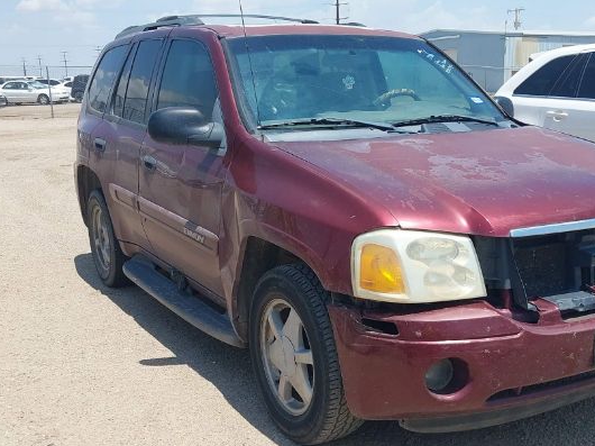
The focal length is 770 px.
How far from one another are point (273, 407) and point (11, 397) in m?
1.52

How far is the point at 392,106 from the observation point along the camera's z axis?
4.22m

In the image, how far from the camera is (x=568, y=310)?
2957 millimetres

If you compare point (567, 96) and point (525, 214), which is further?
point (567, 96)

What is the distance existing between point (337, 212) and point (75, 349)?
8.27ft

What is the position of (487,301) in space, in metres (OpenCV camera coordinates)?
(0.72, 0.30, 2.88)

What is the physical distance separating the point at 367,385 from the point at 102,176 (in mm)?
3503

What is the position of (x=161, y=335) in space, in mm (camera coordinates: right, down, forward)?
(-891, 736, 5046)

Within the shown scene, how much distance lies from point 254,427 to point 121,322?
1.98m

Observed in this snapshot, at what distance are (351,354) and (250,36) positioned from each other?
2130 millimetres

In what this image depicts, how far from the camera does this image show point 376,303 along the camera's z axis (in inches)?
114

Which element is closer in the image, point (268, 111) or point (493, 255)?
point (493, 255)

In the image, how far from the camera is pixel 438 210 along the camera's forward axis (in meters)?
2.93

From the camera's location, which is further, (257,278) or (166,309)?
(166,309)

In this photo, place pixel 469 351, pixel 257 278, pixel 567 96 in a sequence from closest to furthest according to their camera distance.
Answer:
pixel 469 351 → pixel 257 278 → pixel 567 96

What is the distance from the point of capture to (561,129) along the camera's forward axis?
711 centimetres

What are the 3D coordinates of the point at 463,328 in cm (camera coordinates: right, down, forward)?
(61, 39, 277)

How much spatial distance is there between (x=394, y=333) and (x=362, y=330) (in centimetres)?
13

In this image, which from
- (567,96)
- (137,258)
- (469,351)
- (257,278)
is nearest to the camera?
(469,351)

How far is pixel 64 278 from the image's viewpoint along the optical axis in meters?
6.60

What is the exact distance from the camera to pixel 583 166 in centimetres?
344

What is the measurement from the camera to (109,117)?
18.8ft

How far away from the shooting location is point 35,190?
455 inches
